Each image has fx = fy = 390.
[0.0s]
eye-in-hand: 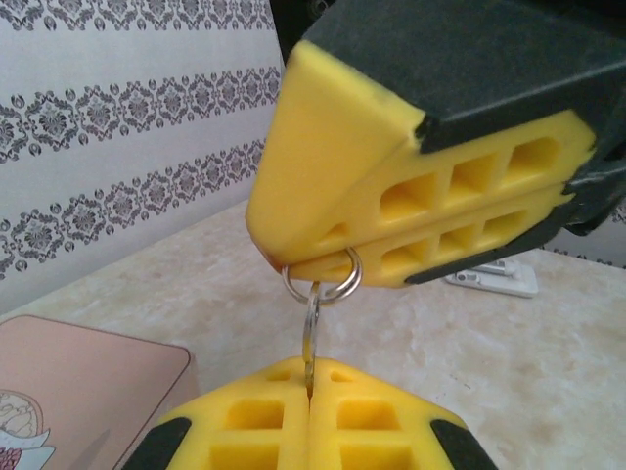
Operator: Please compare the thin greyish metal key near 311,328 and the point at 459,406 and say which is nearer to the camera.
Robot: The thin greyish metal key near 311,328.
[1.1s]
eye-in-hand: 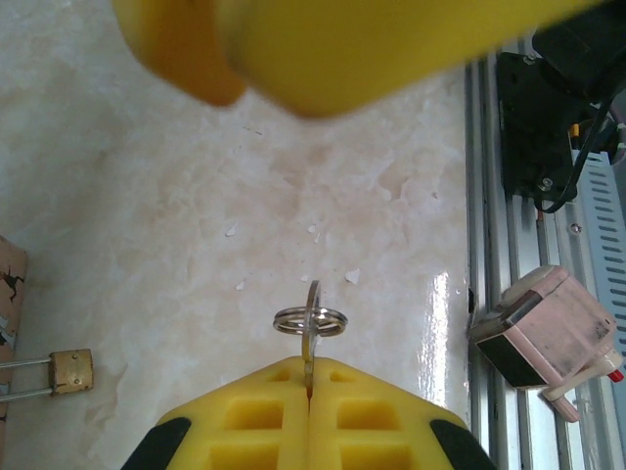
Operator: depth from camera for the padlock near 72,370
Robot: 27.3 cm.
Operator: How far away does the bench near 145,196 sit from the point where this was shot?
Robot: 35.8 cm.
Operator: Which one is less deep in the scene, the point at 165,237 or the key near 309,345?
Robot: The key near 309,345.
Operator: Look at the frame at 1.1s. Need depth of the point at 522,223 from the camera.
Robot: 36.7 cm.
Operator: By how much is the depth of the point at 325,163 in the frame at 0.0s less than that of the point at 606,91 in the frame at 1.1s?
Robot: 25.0 cm.
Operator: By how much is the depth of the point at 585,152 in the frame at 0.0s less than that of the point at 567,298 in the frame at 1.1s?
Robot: 20.9 cm.
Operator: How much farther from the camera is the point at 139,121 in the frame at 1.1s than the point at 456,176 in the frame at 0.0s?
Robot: 32.0 cm.
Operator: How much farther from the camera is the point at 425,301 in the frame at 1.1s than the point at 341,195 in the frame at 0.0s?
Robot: 26.5 cm.
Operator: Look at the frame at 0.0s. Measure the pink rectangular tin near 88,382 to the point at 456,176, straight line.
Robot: 27.8 cm.
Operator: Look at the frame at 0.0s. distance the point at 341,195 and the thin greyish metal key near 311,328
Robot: 3.1 cm.
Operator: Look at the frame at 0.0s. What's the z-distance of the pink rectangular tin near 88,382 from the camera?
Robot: 25.9 cm.
